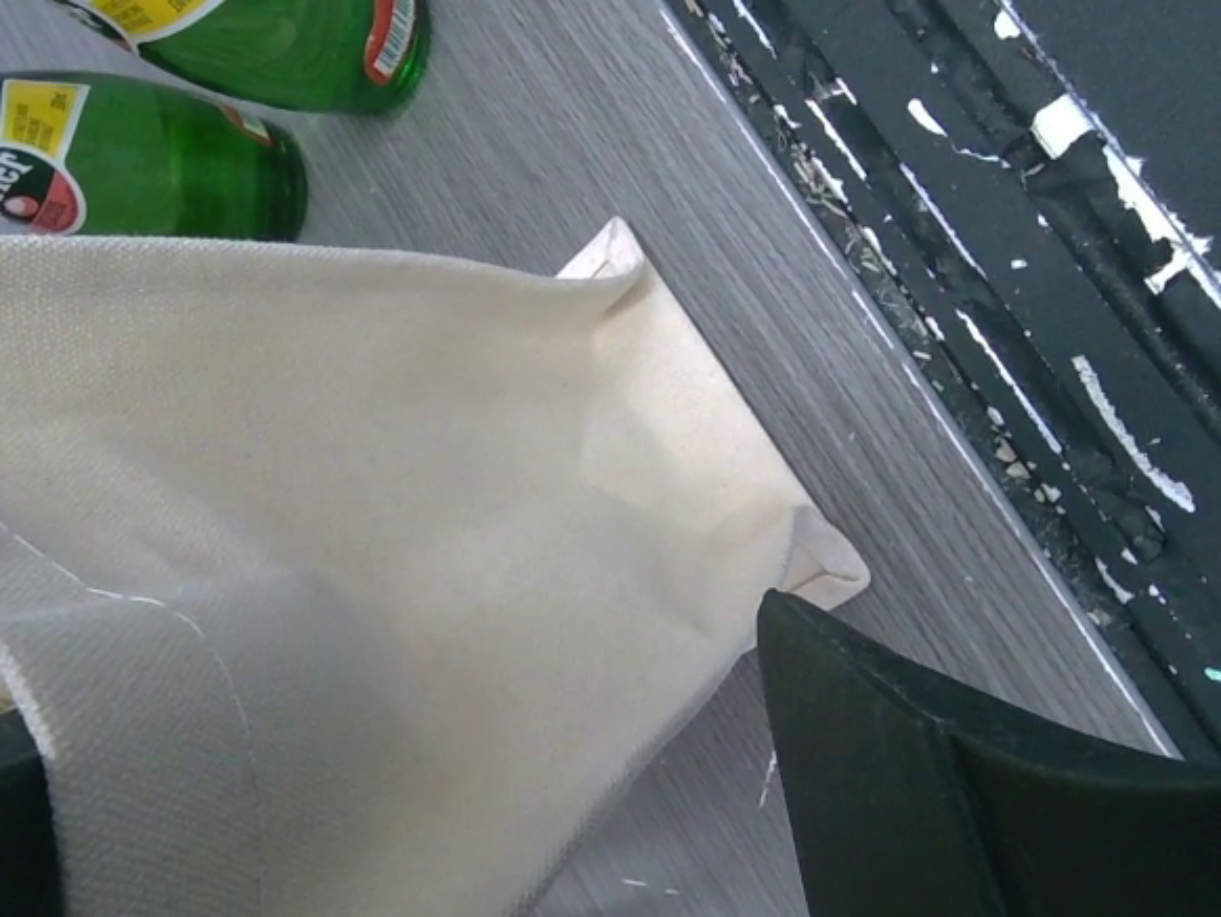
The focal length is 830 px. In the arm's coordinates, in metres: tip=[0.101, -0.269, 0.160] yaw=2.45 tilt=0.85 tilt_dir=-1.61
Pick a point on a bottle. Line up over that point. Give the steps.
Bottle: pixel (57, 152)
Where the gripper would land: (797, 471)
Gap right in the picture ≈ -0.230 m
Gap up in the picture ≈ 0.100 m
Picture right, in the arm's axes = (cos(yaw), sin(yaw)) = (cos(2.45), sin(2.45)) = (-0.770, 0.638)
Picture up, in the arm's axes = (-sin(yaw), cos(yaw)) = (-0.638, -0.770)
Move = gap right × picture right + gap up × picture up = -0.230 × (-0.770, 0.638) + 0.100 × (-0.638, -0.770) = (0.113, -0.224) m
New position = tip + move = (0.101, -0.269) + (0.113, -0.224) = (0.214, -0.493) m
Length of the move = √(0.113² + (-0.224)²) = 0.251 m
Already lined up (within 0.02 m)? 0.251 ≥ 0.02, so no
